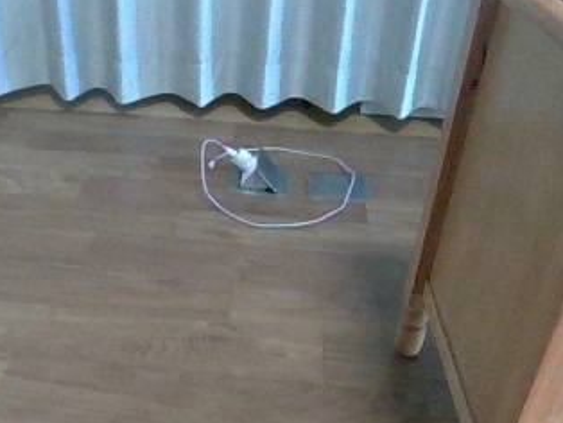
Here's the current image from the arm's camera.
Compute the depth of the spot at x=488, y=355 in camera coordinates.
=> about 66.2 centimeters
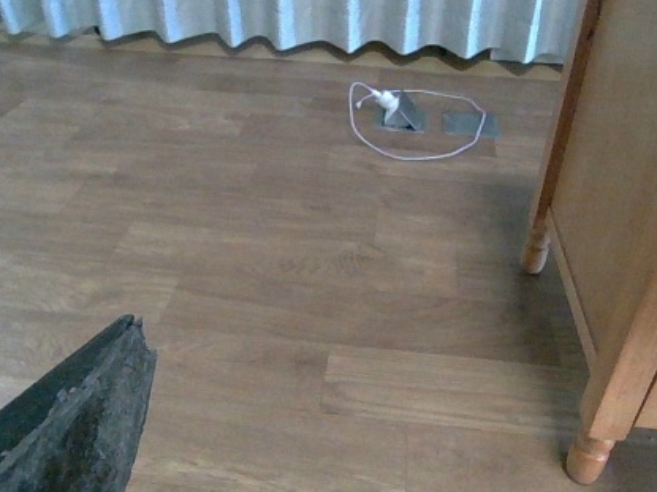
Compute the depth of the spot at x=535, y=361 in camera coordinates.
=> about 84.2 centimeters
